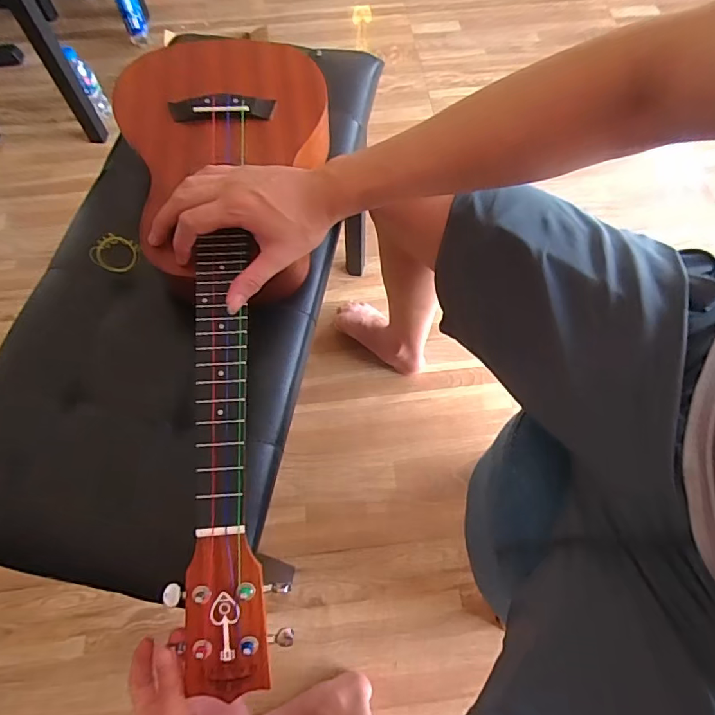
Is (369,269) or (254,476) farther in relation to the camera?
(369,269)

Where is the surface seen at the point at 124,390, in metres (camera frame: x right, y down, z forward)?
(-0.219, 0.031, 0.454)

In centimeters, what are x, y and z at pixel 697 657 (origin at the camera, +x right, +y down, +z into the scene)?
(21.4, 18.9, 30.6)

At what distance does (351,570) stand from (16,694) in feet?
1.876

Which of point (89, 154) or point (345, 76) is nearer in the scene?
point (345, 76)

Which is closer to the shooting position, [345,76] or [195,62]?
[195,62]

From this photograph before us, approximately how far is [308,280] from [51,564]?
33.7 cm

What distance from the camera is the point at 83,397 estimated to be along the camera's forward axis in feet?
1.499

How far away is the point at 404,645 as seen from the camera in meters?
0.770

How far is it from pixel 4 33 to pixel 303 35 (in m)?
0.992

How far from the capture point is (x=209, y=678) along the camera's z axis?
361 millimetres

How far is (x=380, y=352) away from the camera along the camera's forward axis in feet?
3.133

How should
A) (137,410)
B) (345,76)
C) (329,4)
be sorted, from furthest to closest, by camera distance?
(329,4)
(345,76)
(137,410)

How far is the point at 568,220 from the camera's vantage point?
1.482ft

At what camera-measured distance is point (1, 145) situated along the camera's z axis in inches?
56.21

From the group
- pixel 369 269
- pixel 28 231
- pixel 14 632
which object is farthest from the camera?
pixel 28 231

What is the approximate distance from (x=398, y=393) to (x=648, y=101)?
0.700 m

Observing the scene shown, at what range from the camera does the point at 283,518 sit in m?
0.866

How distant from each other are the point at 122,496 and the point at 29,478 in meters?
0.081

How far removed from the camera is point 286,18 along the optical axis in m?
1.605

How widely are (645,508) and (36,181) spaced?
1597mm

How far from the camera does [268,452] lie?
0.426 meters

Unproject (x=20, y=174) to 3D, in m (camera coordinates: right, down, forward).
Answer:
(-0.945, -0.513, 1.360)
